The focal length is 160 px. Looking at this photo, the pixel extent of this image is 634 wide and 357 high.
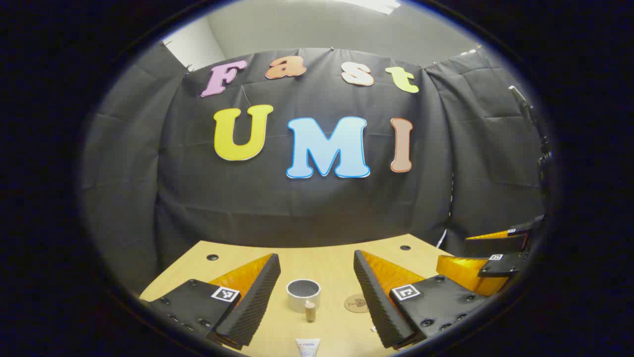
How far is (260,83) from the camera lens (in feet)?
1.743

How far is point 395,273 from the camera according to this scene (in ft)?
0.277

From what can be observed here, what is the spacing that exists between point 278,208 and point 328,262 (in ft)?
1.017

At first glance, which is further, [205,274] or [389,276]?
[205,274]

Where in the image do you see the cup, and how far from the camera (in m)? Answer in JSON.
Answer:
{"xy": [303, 294], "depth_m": 0.298}

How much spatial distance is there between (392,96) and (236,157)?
0.773m

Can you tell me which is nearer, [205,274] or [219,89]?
[205,274]

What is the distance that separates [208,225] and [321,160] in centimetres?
59.7

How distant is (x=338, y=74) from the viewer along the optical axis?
56.3 centimetres

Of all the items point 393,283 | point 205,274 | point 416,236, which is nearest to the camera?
point 393,283

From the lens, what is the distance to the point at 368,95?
1.921 feet

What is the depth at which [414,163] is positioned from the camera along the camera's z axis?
2.165 ft

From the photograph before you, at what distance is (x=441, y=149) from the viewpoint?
1.854ft

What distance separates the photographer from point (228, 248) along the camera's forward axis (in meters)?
0.575

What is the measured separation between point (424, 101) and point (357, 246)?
2.894ft

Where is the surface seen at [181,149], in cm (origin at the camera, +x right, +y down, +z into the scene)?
(-63.1, -17.8, 52.9)

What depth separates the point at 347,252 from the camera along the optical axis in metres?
0.618

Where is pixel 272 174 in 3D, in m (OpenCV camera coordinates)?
(-0.165, -0.037, 0.588)
